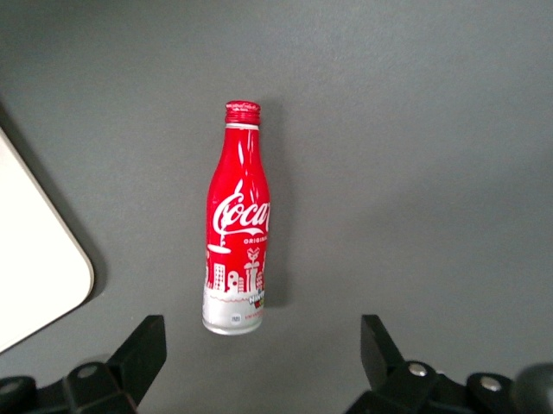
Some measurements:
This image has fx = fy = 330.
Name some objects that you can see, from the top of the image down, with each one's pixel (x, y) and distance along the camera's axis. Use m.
red Coca-Cola bottle: [238, 205]; 0.251 m
white rectangular board: [45, 273]; 0.324 m

